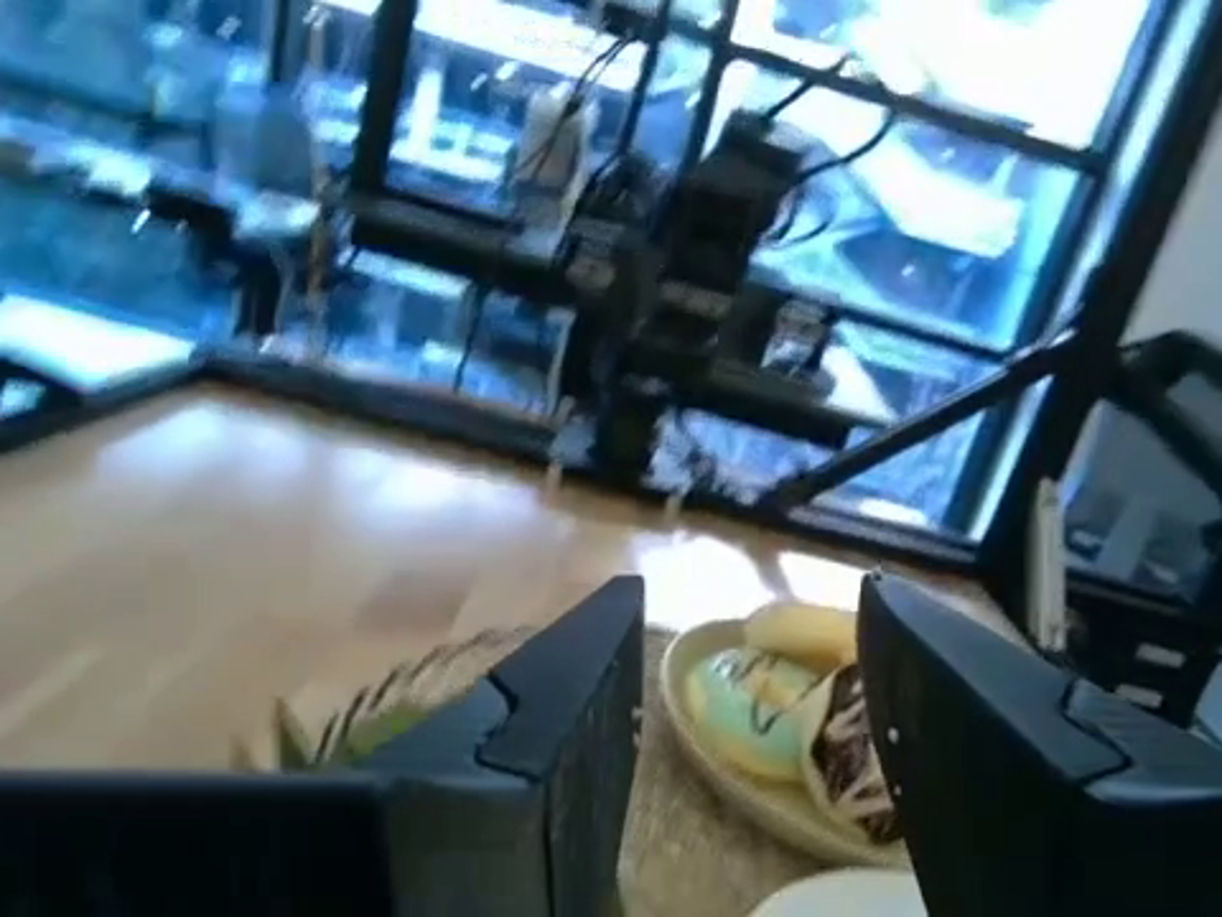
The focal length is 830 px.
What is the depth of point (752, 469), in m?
0.859
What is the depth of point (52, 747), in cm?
29.8
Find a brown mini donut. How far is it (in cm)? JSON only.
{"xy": [843, 778], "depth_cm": 37.5}
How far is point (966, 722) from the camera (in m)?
0.077
